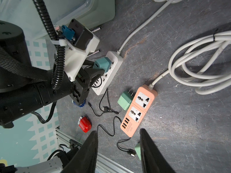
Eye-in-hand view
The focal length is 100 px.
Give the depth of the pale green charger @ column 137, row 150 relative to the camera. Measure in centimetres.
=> 30.9 centimetres
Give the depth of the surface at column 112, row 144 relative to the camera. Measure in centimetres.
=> 41.2 centimetres
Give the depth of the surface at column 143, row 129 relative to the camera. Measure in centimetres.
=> 9.4 centimetres
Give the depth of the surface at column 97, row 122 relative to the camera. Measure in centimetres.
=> 45.0 centimetres
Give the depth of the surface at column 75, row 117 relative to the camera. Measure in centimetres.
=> 55.5 centimetres
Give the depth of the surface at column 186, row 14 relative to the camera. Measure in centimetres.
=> 20.9 centimetres
